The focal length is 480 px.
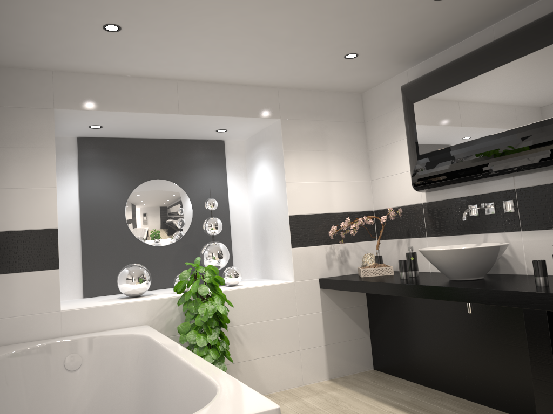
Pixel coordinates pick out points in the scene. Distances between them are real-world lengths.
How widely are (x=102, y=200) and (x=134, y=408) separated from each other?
6.20 ft

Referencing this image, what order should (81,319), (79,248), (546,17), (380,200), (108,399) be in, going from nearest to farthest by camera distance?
(546,17) < (108,399) < (81,319) < (79,248) < (380,200)

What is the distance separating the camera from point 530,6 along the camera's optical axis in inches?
118

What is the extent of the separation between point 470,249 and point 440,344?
100 centimetres

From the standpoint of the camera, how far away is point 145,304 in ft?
11.4

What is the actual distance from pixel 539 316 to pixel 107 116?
3124 millimetres

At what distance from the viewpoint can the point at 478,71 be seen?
305 centimetres

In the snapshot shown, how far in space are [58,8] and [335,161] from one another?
2.56m

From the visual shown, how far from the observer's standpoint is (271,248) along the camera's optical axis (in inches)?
172

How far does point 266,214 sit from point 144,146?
51.0 inches

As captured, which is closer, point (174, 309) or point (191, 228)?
point (174, 309)

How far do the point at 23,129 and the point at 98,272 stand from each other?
1423 millimetres

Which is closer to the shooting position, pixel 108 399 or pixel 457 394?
pixel 108 399

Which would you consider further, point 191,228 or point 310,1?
point 191,228

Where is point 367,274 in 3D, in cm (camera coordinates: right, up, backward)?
(74, -68, -390)

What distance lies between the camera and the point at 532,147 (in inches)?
108

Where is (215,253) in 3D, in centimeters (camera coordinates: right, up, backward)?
(-53, -54, -414)

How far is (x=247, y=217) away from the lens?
4808 millimetres

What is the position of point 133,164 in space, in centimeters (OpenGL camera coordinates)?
(-131, 25, -436)

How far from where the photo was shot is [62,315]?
322 centimetres

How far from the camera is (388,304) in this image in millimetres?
4017

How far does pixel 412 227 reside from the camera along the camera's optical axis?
4.00 m

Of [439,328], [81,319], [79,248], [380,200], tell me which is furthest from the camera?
[380,200]
